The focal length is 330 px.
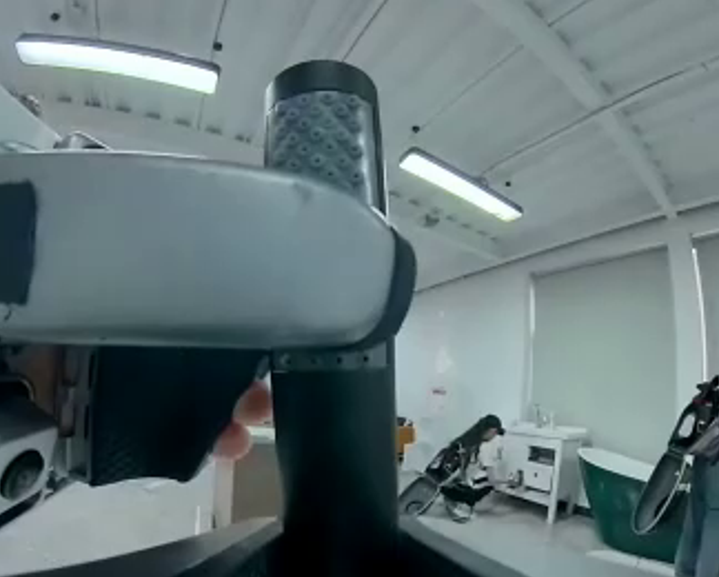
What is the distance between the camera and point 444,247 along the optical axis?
464.2 centimetres

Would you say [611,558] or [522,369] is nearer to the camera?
[611,558]

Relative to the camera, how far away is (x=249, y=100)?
2.432 meters

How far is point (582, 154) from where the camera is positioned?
2.560m

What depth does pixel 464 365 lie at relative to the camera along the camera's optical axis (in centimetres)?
452.5

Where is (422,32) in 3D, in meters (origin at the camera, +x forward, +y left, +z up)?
(1.835, -0.390, 1.559)

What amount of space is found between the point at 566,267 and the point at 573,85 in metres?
2.416

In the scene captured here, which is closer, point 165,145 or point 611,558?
point 611,558

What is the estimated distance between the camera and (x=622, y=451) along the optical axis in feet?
8.514

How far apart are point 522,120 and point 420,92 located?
31.99 inches

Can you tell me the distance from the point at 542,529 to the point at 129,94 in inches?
199.32

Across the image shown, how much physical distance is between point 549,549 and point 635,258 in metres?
2.906

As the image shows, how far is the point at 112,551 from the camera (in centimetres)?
132.5

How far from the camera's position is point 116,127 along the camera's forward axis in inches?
93.23

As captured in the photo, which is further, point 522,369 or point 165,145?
point 522,369

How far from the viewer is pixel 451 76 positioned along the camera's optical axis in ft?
7.002

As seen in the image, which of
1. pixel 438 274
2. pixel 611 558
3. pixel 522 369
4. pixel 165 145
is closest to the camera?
pixel 611 558

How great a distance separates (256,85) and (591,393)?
415.2 cm

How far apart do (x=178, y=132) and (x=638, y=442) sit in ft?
16.511

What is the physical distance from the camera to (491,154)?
9.220 feet

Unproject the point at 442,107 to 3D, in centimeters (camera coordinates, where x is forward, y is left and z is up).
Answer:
(240.5, -61.9, 135.5)

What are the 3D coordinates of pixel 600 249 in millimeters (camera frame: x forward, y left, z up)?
(3337, -2634, 496)

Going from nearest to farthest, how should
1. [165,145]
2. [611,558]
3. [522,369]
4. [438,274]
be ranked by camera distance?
[611,558] < [165,145] < [522,369] < [438,274]
